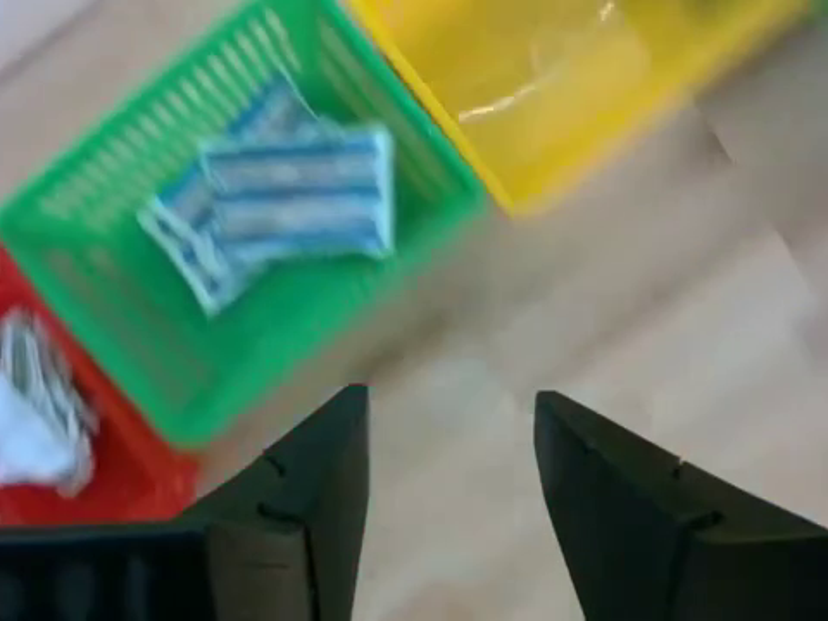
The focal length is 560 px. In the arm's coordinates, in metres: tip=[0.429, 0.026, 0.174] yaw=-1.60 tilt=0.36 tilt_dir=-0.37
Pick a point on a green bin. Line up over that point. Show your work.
Green bin: pixel (112, 259)
Where the gripper would land: (389, 351)
Offset right in the image ~ -0.124 m
Offset up in the image ~ 0.042 m
Image right, in the arm's axes = (cos(yaw), sin(yaw)) = (cos(-1.60), sin(-1.60)) = (-0.029, -1.000)
Image up, in the arm's axes = (-sin(yaw), cos(yaw)) = (1.000, -0.029)
Move = offset right * image right + offset up * image up = -0.124 * (-0.029, -1.000) + 0.042 * (1.000, -0.029) = (0.046, 0.123) m
New position = tip + move = (0.429, 0.026) + (0.046, 0.123) = (0.475, 0.149) m
Length of the move = sqrt(0.046**2 + 0.123**2) = 0.131 m
Already lined up (within 0.02 m)? 0.131 >= 0.02, so no
